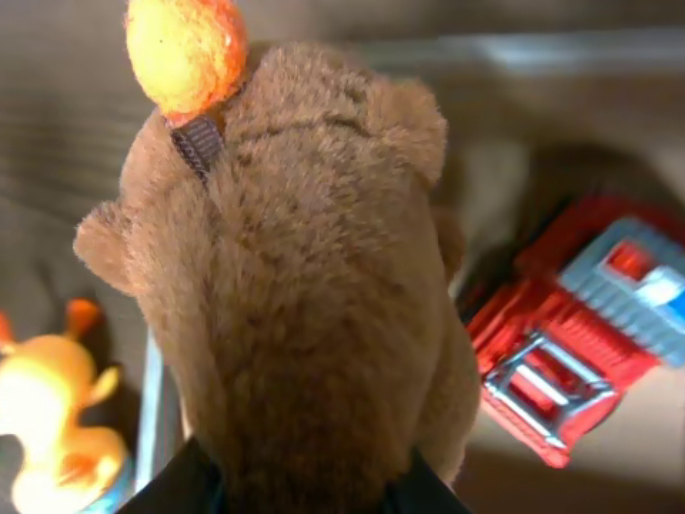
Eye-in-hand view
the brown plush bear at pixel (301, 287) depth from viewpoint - 2.8 in
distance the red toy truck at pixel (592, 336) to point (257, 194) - 4.5 in
